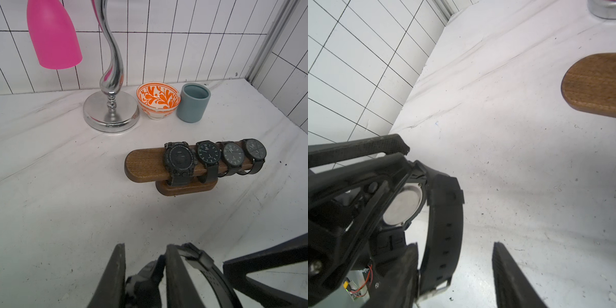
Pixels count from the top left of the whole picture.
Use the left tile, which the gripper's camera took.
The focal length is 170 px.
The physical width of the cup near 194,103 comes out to 7 cm.
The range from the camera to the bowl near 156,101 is 48 cm.
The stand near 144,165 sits 27 cm from the camera.
